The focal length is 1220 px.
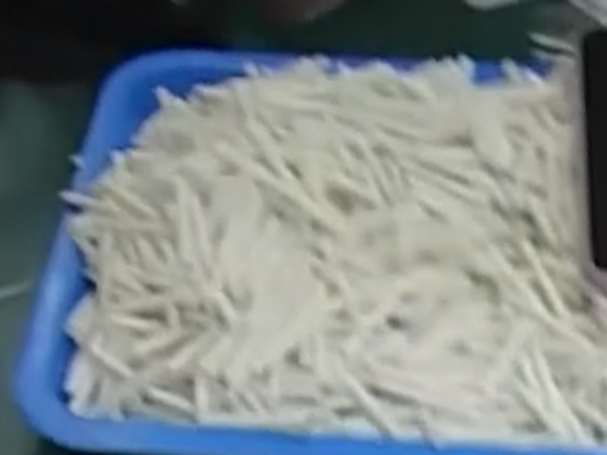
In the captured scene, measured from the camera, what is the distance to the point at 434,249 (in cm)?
50.5

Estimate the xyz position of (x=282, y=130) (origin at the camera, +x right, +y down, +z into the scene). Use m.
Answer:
(-0.009, -0.043, 0.542)

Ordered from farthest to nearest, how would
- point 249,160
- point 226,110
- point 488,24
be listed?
1. point 488,24
2. point 226,110
3. point 249,160

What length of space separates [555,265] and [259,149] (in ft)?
0.443

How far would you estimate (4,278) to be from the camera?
541 millimetres

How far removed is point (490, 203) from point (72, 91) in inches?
8.68

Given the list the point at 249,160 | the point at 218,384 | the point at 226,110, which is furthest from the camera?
the point at 226,110

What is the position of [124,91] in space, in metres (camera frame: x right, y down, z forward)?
(-0.087, -0.066, 0.591)

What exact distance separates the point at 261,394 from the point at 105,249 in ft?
0.309

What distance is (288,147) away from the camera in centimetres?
53.4

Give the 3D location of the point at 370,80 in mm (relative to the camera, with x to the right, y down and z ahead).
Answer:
(31, -68, 563)

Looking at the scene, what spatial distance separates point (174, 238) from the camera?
1.620 feet

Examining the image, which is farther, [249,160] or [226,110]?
[226,110]

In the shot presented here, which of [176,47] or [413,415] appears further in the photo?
[176,47]

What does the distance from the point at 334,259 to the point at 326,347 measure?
39 millimetres

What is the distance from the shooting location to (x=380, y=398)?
46.9cm

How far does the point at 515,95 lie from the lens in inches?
22.34

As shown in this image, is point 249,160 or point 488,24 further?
point 488,24

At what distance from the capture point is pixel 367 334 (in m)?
0.479

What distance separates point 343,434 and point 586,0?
36.4 cm

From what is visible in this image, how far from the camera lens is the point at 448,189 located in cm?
53.6

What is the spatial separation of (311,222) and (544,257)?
0.103 meters

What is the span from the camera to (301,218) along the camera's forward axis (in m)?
0.507
